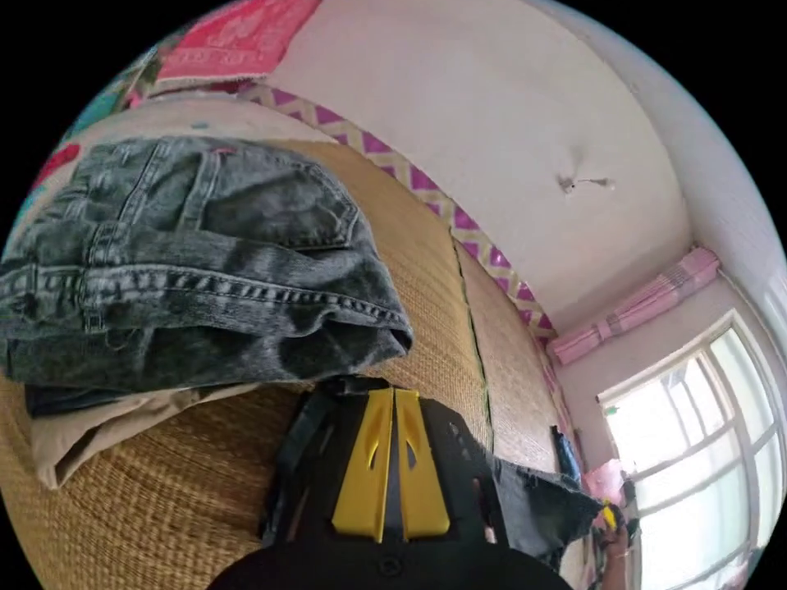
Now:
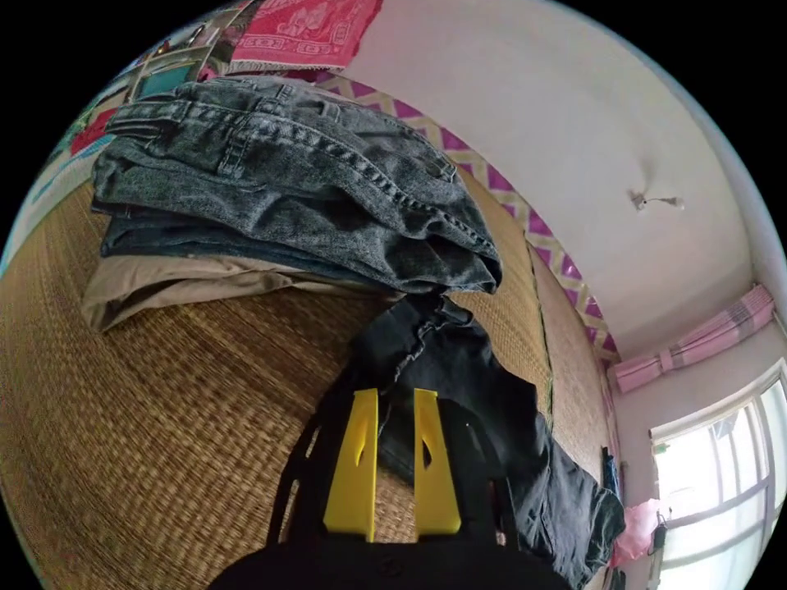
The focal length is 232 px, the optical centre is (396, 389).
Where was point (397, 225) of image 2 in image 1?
[284, 330]
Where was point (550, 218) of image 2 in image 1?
[476, 213]
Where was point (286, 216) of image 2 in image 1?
[168, 356]
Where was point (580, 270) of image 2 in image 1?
[509, 259]
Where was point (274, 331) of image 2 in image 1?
[198, 452]
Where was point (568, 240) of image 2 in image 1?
[495, 232]
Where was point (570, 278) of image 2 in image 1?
[499, 267]
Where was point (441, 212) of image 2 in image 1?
[333, 297]
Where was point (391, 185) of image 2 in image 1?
[267, 288]
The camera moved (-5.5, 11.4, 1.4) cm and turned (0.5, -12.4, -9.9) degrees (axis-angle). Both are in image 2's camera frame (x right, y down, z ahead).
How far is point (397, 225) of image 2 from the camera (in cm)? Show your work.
Match in image 1: (284, 330)
Lens distortion: too large to triangulate
Depth by eye ≈ 22.9 cm
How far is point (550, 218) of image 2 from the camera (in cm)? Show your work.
Match in image 1: (476, 213)
Lens distortion: too large to triangulate
Depth by eye ≈ 165.1 cm
